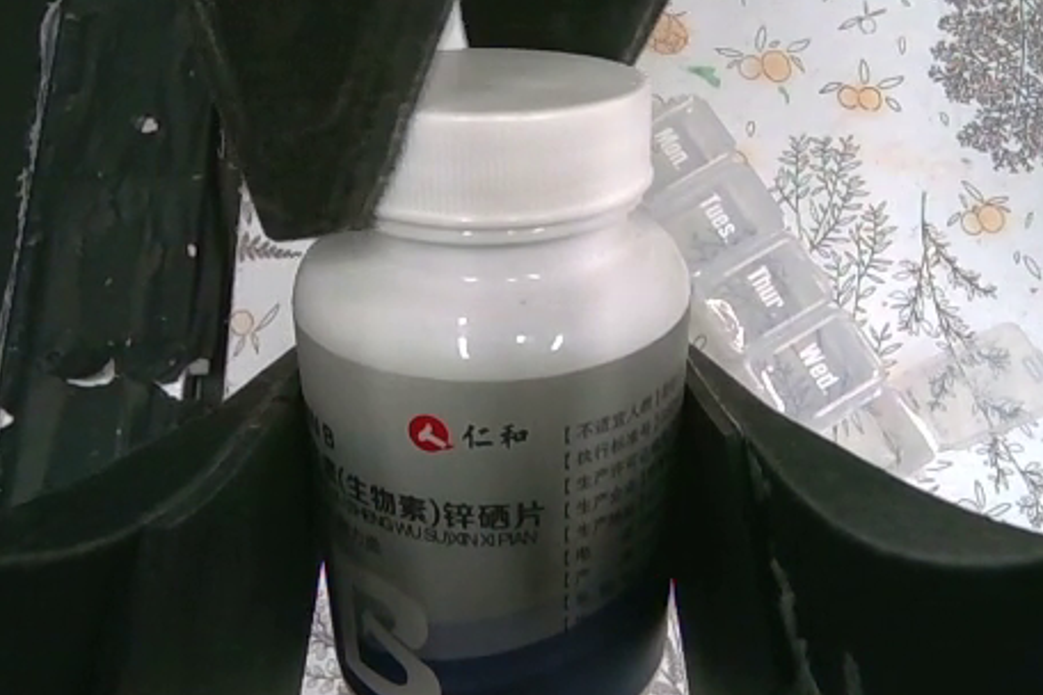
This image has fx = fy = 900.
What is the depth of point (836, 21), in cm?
34.5
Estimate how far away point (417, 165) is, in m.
0.093
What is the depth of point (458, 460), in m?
0.098
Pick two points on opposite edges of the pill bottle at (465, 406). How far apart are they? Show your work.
True span: about 4.5 cm
Edges: (305, 396), (675, 421)
Apparent span = sqrt((675 - 305)^2 + (421 - 396)^2) = 371 px
